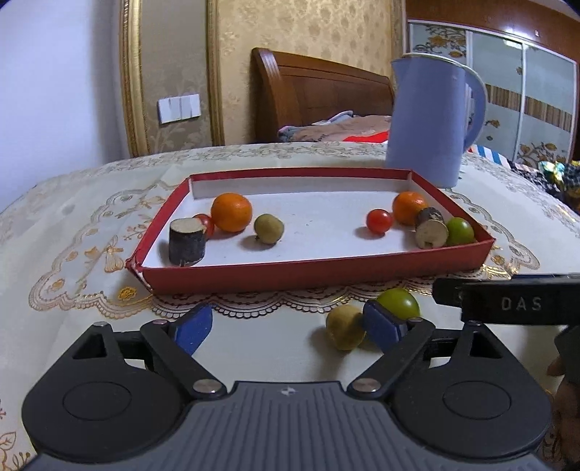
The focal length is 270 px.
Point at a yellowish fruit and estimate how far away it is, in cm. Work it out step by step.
Pixel: (268, 228)
Endpoints: (255, 220), (280, 237)
Size in the image = √((280 − 255)² + (237 − 220)²) = 30 px
Real size ≈ 2.9 cm
Depth = focal length × real size ÷ size in the image = 270 × 2.9 ÷ 30 = 26.1 cm
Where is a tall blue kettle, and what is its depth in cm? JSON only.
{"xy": [431, 120], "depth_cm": 37.3}
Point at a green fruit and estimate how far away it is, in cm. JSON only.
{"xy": [459, 231], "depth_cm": 23.5}
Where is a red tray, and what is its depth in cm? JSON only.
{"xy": [319, 277], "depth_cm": 20.0}
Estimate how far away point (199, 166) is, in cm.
48.3
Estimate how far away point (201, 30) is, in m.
0.778
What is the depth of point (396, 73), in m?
0.383
